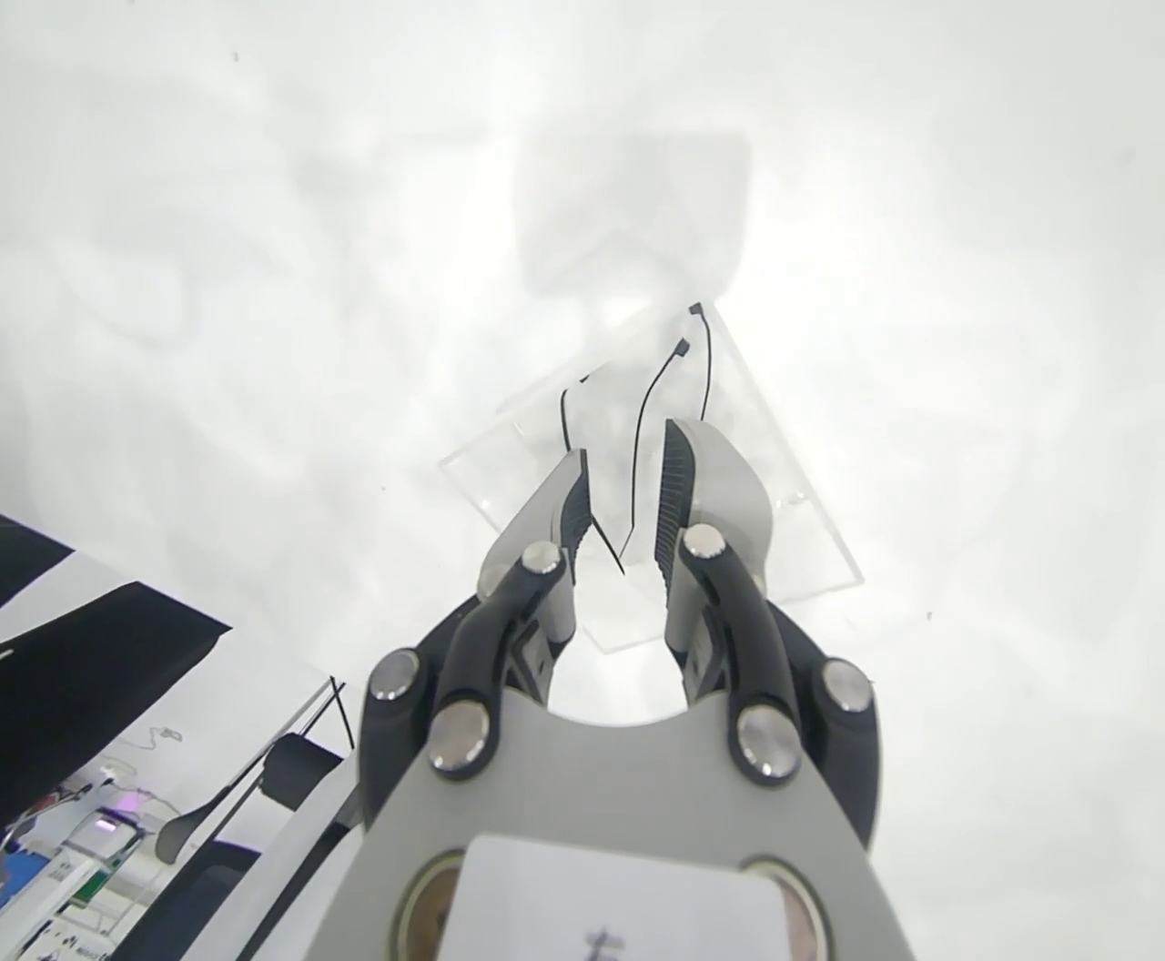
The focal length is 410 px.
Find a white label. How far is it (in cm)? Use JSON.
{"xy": [528, 899], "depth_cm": 4.6}
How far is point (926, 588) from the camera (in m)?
0.158
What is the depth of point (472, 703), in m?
0.061
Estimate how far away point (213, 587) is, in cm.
25.0
